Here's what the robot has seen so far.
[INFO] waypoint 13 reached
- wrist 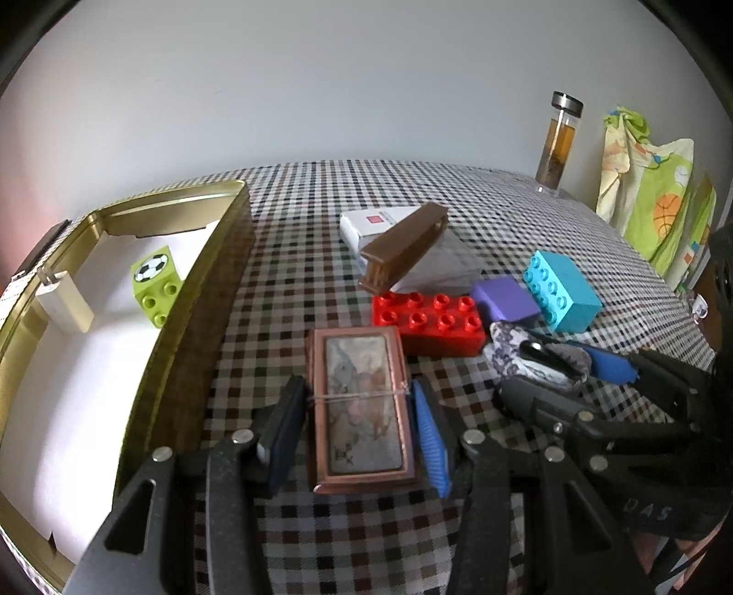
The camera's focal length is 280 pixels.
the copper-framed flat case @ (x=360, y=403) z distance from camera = 10.6 cm
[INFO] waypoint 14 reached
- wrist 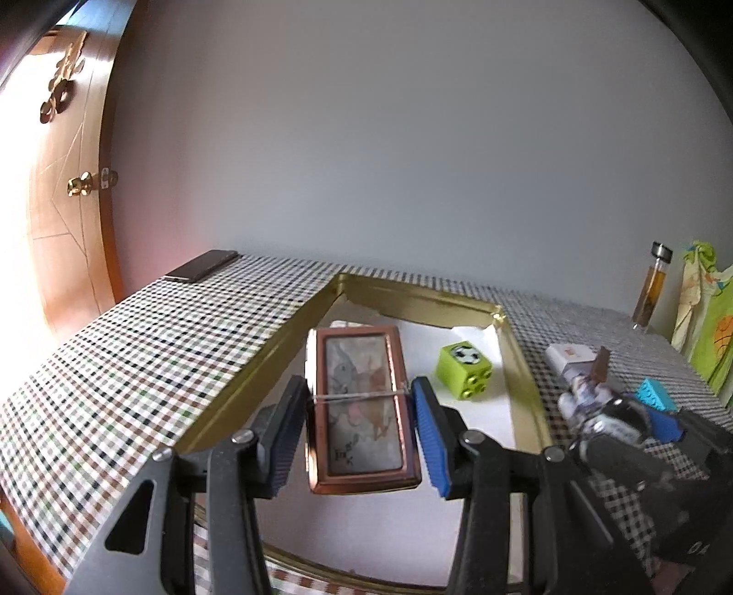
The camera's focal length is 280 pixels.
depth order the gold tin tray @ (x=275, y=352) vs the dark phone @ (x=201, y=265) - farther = the dark phone
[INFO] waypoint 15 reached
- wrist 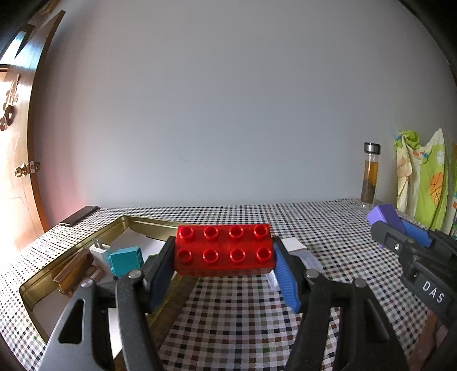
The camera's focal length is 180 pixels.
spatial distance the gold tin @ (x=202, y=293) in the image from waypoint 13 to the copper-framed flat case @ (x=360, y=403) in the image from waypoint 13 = 9.1 cm
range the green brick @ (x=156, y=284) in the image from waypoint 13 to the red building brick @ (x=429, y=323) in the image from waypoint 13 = 15.4 cm
